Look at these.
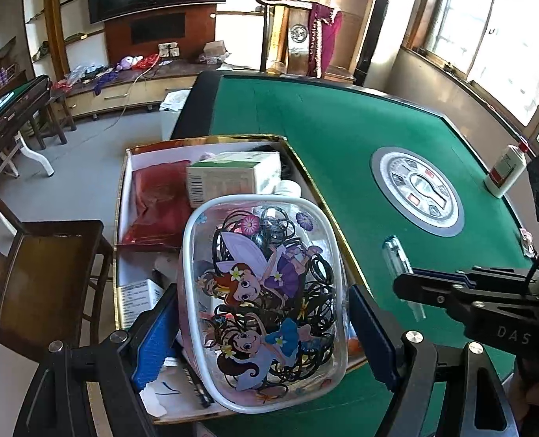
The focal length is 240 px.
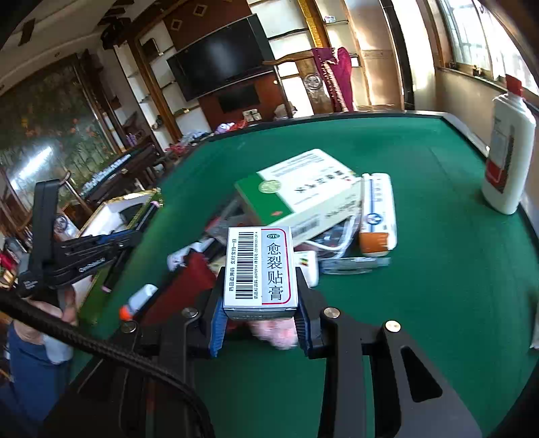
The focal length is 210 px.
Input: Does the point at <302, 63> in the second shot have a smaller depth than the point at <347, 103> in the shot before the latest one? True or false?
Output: False
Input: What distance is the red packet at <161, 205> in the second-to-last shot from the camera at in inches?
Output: 9.2
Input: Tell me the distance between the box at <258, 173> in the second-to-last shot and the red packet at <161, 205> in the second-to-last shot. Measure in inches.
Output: 4.3
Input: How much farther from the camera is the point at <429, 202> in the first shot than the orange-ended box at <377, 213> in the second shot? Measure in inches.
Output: 6.9
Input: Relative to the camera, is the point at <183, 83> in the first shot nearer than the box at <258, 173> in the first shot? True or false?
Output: False
